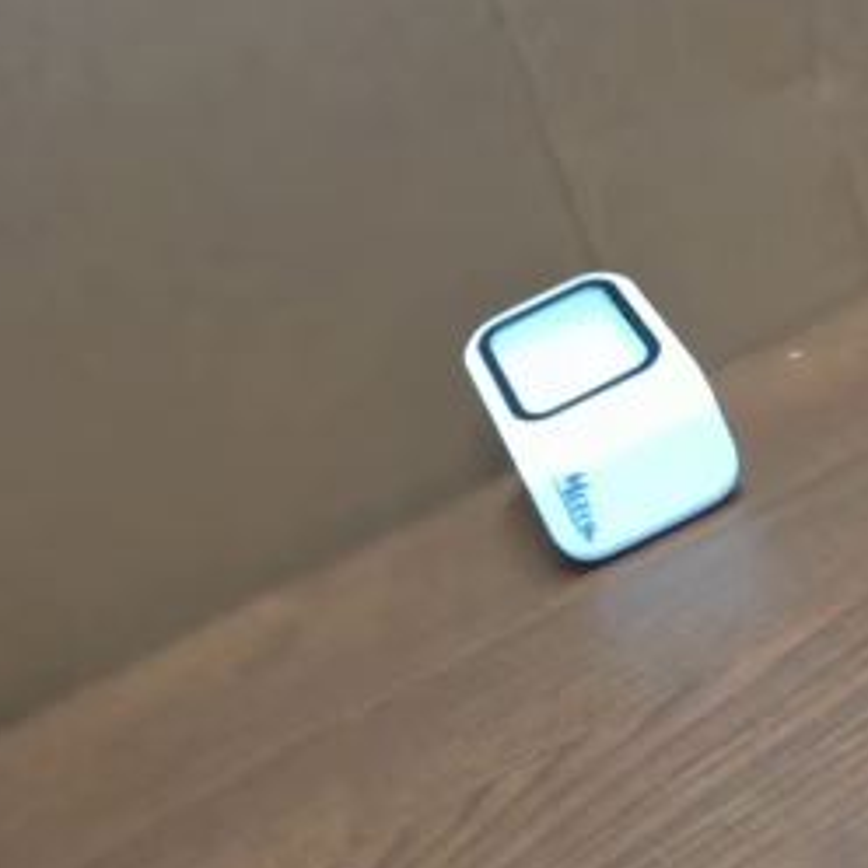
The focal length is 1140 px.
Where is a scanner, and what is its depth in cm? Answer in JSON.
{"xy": [603, 421], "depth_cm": 47.7}
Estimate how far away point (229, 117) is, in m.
0.536
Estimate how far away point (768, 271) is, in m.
0.621
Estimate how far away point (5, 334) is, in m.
0.559
